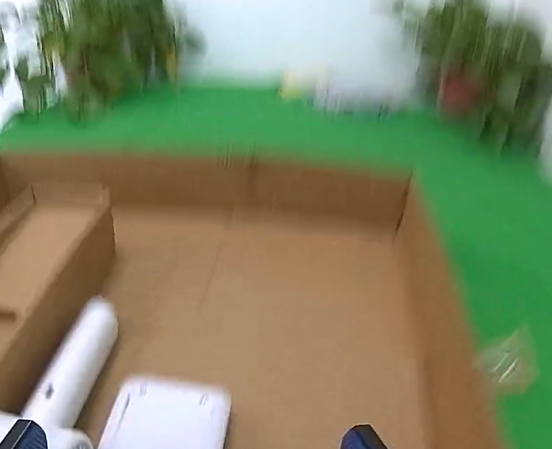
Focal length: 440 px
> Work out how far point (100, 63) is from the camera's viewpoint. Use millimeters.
Approximately 811 millimeters.
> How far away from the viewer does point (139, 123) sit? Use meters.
0.749 meters from the camera.
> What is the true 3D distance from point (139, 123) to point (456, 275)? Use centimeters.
The distance is about 59.3 centimeters.
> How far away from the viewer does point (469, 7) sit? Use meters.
0.785 meters.
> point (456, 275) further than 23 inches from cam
no
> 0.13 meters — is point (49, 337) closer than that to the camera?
no
